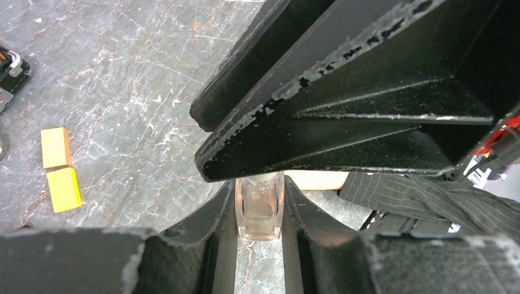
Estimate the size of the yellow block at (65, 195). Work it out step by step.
Physical size ≈ 5.0 cm
Edge pixels: (60, 170), (68, 209)
Apparent size = √((68 − 60)² + (209 − 170)²) = 40 px
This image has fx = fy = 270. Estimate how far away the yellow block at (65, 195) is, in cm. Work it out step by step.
Distance = focal length × physical size ÷ apparent size = 270 × 5.0 ÷ 40 = 33.8 cm
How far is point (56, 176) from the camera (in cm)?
32.3
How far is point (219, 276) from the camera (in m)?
0.067
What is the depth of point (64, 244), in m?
0.032
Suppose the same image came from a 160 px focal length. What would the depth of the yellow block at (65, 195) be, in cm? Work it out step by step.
Distance = focal length × physical size ÷ apparent size = 160 × 5.0 ÷ 40 = 20.0 cm
